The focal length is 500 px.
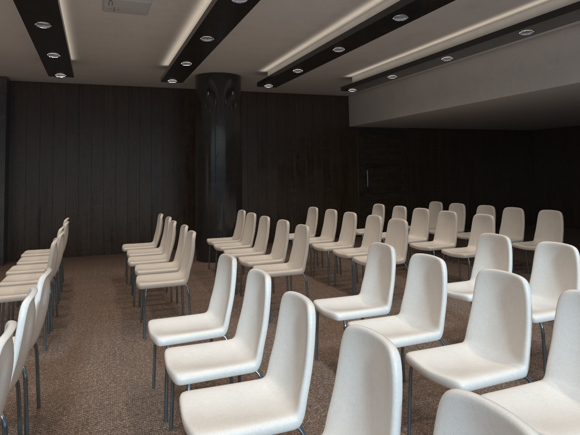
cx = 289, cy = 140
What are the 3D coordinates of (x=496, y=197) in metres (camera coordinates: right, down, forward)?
(5.23, 1.43, 12.58)

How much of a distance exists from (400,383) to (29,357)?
3629mm

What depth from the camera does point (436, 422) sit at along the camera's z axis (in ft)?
4.31

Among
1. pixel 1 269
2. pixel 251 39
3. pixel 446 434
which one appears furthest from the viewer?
pixel 1 269

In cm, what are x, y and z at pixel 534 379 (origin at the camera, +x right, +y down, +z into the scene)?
(170, 165, 344)

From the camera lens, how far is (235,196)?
835 centimetres

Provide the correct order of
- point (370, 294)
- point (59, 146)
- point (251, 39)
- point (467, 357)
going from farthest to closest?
point (59, 146) > point (251, 39) > point (370, 294) > point (467, 357)

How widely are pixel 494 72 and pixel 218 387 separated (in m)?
6.18

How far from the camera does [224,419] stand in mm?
2017

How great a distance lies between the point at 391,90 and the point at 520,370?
7500 mm

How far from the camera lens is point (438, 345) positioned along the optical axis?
4132mm

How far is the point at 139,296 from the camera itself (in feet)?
18.0

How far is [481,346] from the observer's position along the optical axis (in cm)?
274

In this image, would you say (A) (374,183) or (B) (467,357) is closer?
(B) (467,357)

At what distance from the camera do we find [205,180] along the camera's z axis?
27.1 ft

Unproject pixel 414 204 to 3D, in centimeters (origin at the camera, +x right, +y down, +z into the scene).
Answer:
(292, 150, 1166)

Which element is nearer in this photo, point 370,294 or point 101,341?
point 370,294

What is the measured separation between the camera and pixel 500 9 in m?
5.31

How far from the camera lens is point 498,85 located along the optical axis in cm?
703

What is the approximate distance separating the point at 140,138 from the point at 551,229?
7.08 meters

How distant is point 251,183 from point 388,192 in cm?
332

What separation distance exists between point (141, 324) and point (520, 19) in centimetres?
505

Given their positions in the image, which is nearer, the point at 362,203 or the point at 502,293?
the point at 502,293
